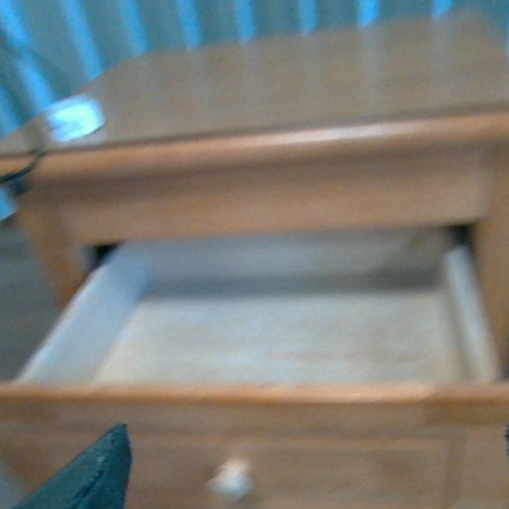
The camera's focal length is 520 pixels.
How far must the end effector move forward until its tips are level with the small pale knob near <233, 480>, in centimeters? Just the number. 16.9
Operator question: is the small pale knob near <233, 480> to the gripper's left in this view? Yes.
